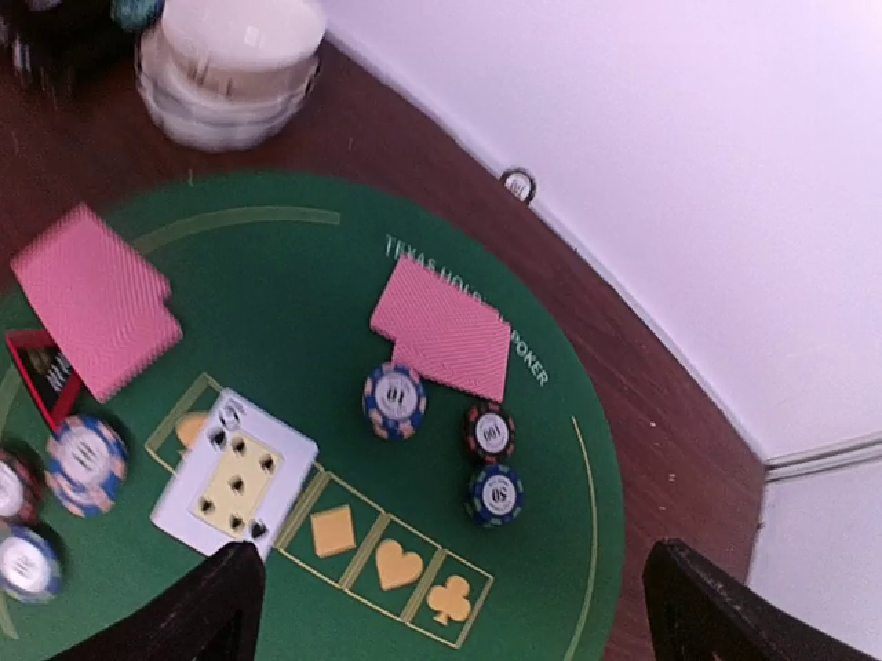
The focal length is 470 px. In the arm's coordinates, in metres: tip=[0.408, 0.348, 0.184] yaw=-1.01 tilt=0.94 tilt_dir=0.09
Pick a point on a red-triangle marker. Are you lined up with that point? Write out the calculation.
Red-triangle marker: at (53, 384)
Going straight down, the gripper lands at: (285, 532)
Offset right in the picture ≈ -0.141 m
Offset up in the picture ≈ 0.060 m
Picture right, in the arm's axes = (cos(yaw), sin(yaw)) = (cos(-1.01), sin(-1.01)) = (0.532, -0.847)
Picture up, in the arm's axes = (-sin(yaw), cos(yaw)) = (0.847, 0.532)
Move = offset right × picture right + offset up × picture up = -0.141 × (0.532, -0.847) + 0.060 × (0.847, 0.532) = (-0.024, 0.151) m
New position = tip + move = (0.408, 0.348) + (-0.024, 0.151) = (0.384, 0.499) m
Length of the move = √((-0.024)² + 0.151²) = 0.153 m
Lined up (within 0.02 m)? 0.153 ≥ 0.02, so no
